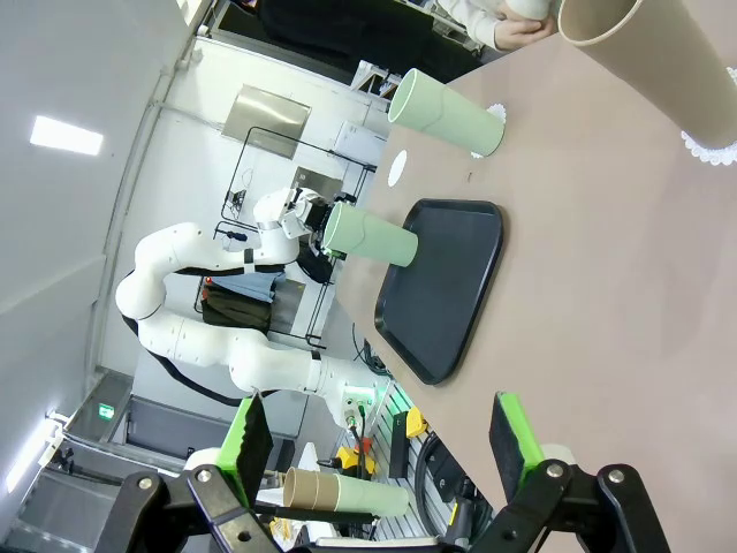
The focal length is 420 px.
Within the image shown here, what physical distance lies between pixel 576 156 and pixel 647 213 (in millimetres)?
134

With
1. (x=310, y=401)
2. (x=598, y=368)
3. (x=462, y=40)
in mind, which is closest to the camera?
(x=598, y=368)

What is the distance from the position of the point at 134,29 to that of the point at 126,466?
3567mm

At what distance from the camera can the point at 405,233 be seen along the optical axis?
29.63 inches

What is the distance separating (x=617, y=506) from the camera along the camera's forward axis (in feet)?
0.257

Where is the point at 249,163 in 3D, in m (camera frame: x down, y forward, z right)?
(-1.286, 4.062, -1.286)

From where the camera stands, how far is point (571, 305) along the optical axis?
371 mm

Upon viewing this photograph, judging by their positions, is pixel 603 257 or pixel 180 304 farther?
pixel 180 304

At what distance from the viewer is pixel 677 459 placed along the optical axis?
0.220 m

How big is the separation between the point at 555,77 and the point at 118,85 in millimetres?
3283

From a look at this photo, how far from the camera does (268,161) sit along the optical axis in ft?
13.496

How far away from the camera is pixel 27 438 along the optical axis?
2.462m

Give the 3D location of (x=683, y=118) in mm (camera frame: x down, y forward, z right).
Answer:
(-123, 227, 225)

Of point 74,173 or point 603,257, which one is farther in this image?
point 74,173

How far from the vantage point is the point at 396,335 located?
0.730 meters

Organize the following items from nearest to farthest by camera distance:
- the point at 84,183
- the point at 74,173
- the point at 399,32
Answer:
1. the point at 399,32
2. the point at 74,173
3. the point at 84,183

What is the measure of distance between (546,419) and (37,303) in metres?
3.327

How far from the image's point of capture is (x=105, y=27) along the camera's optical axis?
1910mm

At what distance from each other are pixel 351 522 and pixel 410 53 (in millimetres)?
2314

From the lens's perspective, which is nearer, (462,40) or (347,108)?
(462,40)

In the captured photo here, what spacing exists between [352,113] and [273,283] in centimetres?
201.7

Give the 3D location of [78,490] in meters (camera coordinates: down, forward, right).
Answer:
(1.842, 2.802, -2.683)

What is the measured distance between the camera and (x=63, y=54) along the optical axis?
1630 millimetres
